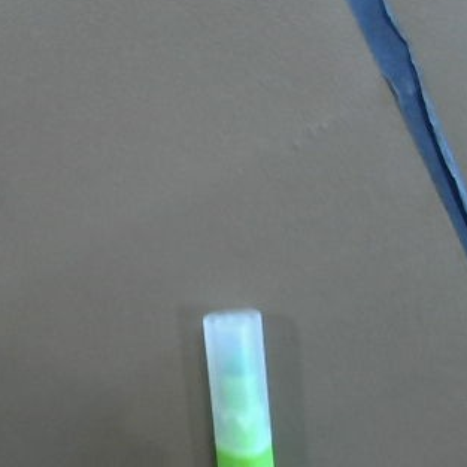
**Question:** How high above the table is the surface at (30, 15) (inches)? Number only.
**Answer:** 0.0

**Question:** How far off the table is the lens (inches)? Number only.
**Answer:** 7.4

